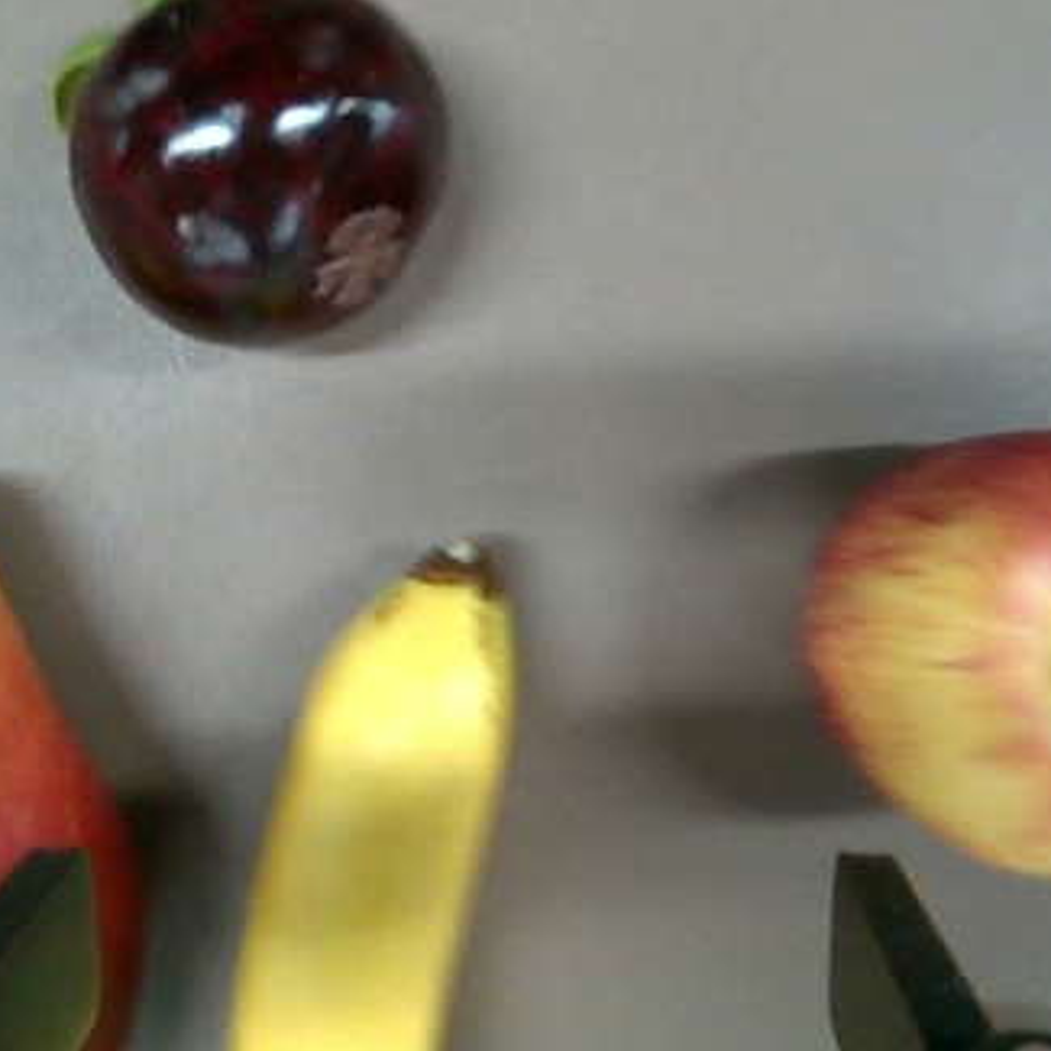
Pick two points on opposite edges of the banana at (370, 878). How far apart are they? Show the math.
Actual span ≈ 3.7 cm
Edges: (259, 862), (473, 894)
Span in the image = √((473 - 259)² + (894 - 862)²) = 216 px
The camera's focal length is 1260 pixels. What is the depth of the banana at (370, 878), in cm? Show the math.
Depth = focal length × actual span / span in the image = 1260 × 3.7 / 216 = 21.6 cm
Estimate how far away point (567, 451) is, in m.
0.240
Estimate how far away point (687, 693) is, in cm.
24.2
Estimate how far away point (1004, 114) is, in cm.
24.1
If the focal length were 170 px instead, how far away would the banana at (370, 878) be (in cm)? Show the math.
Depth = focal length × actual span / span in the image = 170 × 3.7 / 216 = 2.9 cm
